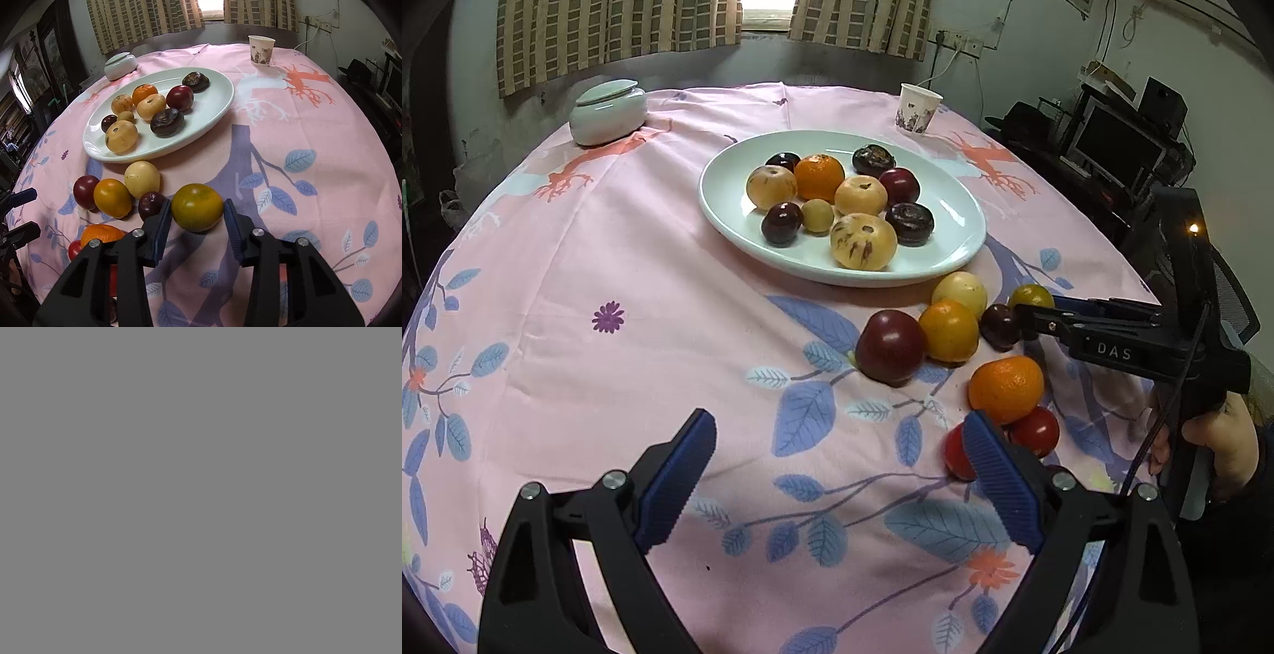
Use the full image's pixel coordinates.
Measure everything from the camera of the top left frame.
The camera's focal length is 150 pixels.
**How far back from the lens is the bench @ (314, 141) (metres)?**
0.15

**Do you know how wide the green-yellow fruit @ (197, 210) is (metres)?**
0.04

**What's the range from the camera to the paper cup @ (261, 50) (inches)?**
11

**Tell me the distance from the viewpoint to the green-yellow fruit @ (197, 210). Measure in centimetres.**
10

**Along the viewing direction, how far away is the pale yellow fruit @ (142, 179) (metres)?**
0.13

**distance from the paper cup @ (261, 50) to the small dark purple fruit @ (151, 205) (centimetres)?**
41

